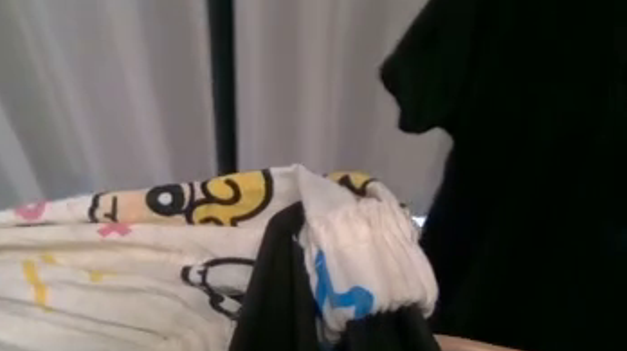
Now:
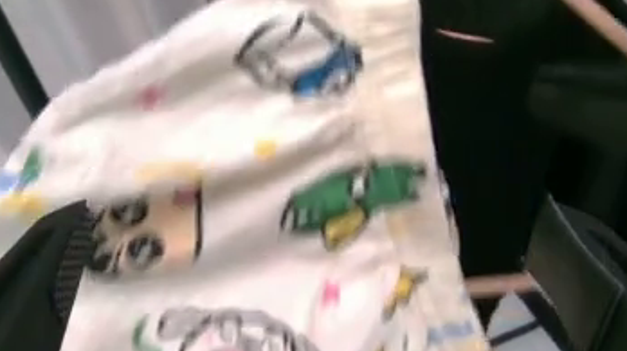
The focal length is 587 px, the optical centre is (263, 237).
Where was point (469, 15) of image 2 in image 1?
out of view
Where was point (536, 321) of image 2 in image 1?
out of view
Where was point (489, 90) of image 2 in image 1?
out of view
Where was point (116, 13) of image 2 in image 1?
out of view
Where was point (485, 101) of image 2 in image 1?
out of view
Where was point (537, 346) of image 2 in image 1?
out of view
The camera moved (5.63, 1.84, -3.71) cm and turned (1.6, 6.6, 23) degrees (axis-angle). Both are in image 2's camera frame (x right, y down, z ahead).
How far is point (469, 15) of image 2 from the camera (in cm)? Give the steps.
Match in image 1: out of view, so can't triangulate
Estimated depth: about 50.6 cm
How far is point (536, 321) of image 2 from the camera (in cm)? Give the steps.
Match in image 1: out of view, so can't triangulate
Estimated depth: about 130.0 cm
